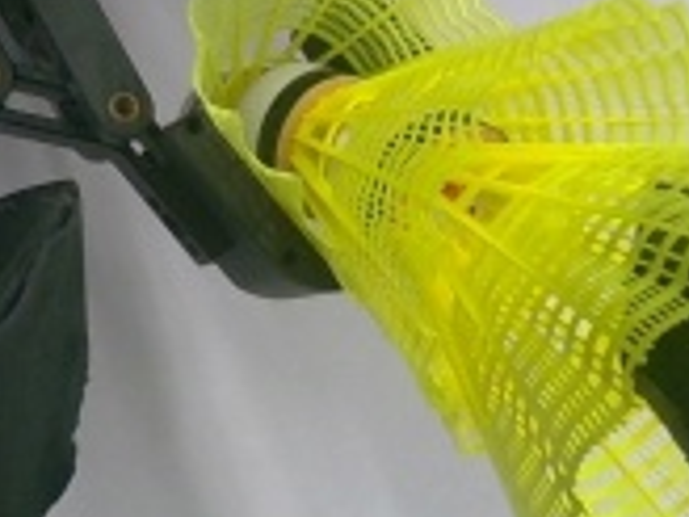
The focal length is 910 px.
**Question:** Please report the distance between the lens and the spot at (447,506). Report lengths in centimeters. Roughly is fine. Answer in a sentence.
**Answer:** The scene depth at the spot at (447,506) is 24 cm.

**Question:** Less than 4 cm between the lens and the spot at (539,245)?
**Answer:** no

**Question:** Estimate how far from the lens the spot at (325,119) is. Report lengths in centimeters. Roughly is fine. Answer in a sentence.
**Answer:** The camera is separated from the spot at (325,119) by 14 cm.

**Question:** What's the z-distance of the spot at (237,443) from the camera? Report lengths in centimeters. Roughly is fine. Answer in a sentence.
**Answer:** The scene depth at the spot at (237,443) is 23 cm.

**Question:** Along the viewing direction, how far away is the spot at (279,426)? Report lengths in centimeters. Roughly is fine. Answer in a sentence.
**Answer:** Measured from the camera, the spot at (279,426) is 24 cm away.

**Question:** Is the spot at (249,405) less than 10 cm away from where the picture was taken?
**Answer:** no

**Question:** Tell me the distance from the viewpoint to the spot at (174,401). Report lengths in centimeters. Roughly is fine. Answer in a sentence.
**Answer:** Looking through the camera, the spot at (174,401) is about 23 cm away.

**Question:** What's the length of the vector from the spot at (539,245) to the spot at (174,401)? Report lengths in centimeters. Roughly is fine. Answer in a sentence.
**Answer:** The distance separating the spot at (539,245) and the spot at (174,401) is roughly 15 cm.

